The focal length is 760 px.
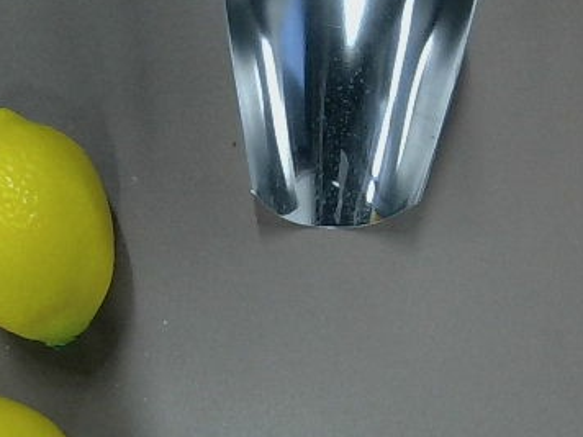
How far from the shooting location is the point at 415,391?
340 millimetres

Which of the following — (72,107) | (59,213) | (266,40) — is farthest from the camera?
(72,107)

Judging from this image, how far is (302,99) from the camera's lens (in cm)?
31.0

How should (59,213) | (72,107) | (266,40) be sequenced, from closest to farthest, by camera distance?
(59,213), (266,40), (72,107)

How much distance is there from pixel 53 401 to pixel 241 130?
5.86 inches

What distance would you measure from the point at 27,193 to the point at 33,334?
57 mm

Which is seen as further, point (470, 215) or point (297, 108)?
point (470, 215)

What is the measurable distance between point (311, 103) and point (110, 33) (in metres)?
0.096

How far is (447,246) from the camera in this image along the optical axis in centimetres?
34.0

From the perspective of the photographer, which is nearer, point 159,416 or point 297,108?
point 297,108

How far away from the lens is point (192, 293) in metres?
0.335

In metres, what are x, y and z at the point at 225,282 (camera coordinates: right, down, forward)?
(-0.030, 0.029, 0.336)

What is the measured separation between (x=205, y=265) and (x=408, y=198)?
93mm

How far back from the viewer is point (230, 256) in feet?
1.102

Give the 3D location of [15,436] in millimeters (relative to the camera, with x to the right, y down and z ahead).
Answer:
(-108, 85, 287)

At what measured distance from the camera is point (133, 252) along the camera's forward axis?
33.4 centimetres

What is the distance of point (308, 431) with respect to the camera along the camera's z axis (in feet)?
1.109

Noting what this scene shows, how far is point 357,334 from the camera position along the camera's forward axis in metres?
0.339

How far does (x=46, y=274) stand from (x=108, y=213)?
1.63 inches

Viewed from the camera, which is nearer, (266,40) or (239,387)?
(266,40)

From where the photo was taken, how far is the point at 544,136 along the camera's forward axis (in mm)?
341

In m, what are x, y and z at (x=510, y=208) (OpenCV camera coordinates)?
(0.096, -0.004, 0.341)

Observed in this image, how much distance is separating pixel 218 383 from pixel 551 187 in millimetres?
171
